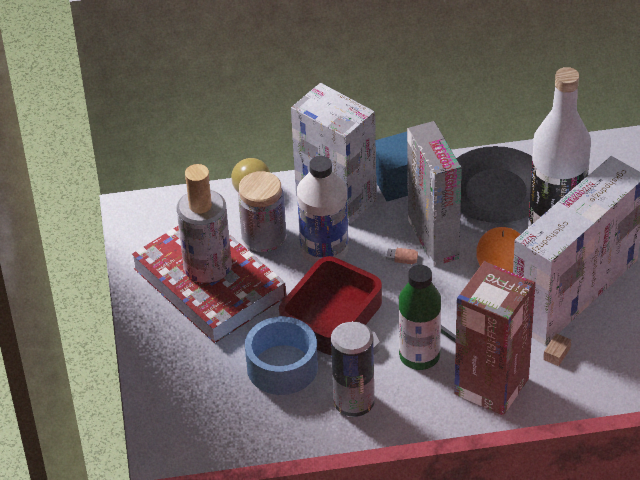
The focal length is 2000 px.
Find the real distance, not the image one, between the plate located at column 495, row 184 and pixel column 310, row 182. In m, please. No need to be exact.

0.3 m

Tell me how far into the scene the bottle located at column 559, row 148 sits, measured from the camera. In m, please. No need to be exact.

2.6 m

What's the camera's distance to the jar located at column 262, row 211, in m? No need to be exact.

2.7 m

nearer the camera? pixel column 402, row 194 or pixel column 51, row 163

pixel column 402, row 194

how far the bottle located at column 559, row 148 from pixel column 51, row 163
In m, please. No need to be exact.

1.7 m

